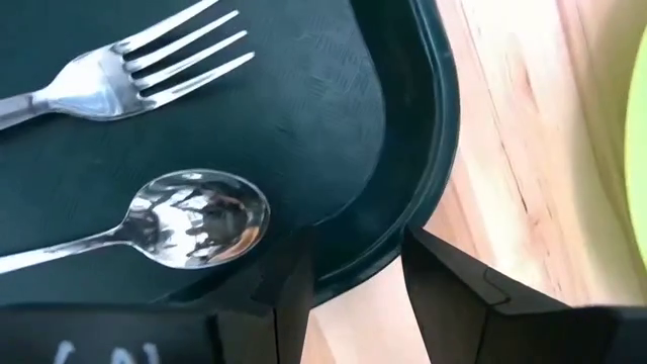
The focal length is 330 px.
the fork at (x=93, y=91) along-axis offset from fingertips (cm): 1.8
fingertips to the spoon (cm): 5.4
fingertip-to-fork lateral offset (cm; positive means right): -9.0
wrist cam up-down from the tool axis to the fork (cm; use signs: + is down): -4.7
